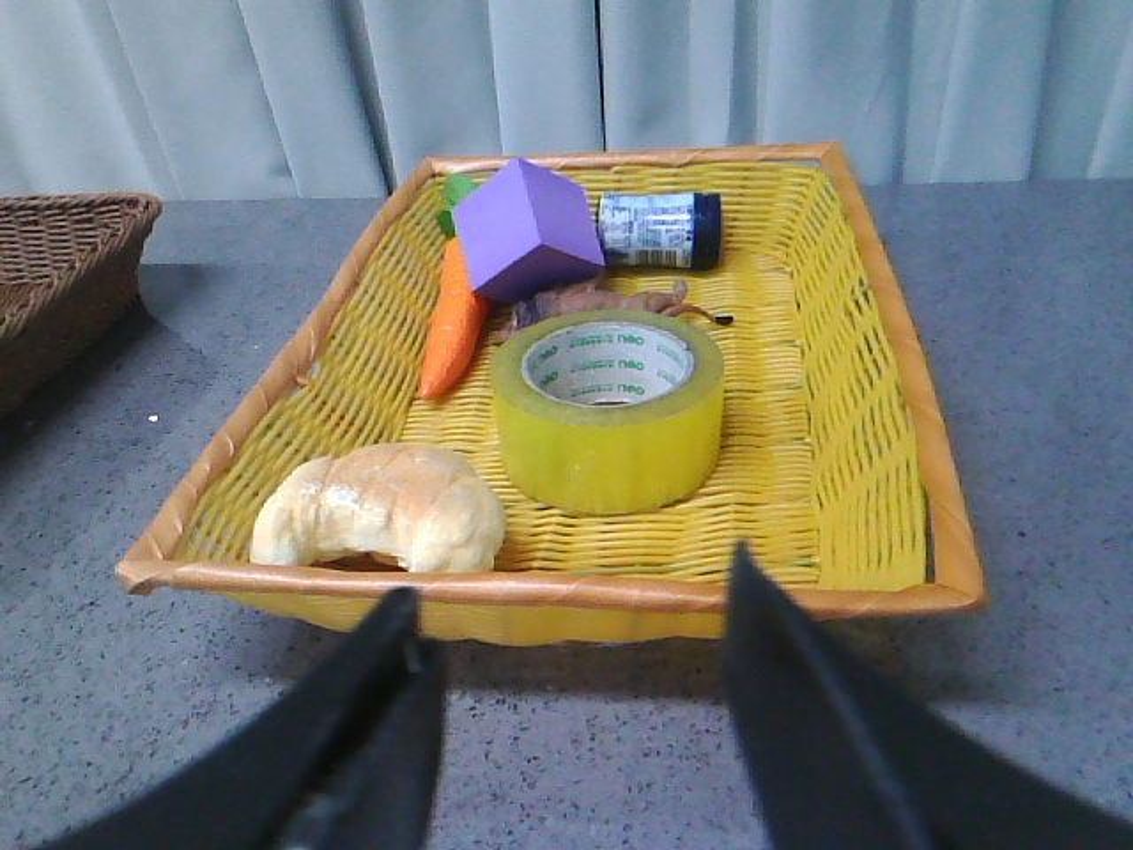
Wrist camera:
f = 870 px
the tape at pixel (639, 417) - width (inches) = 4.0
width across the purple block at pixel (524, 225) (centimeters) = 8.2
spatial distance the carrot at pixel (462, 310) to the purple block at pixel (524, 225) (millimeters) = 61
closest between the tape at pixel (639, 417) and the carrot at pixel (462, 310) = tape
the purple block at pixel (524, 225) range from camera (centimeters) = 49.0
